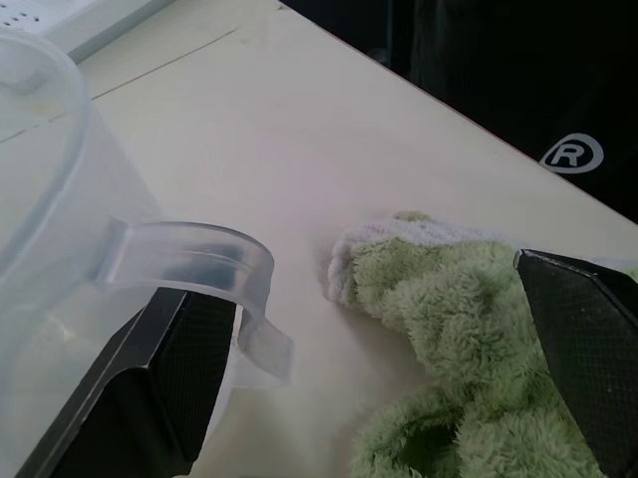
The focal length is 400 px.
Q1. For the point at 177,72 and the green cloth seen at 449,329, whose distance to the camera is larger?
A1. the point at 177,72

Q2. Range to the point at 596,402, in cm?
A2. approximately 6.9 cm

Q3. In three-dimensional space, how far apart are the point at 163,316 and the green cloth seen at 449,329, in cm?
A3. approximately 6.9 cm

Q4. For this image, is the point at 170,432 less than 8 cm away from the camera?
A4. yep

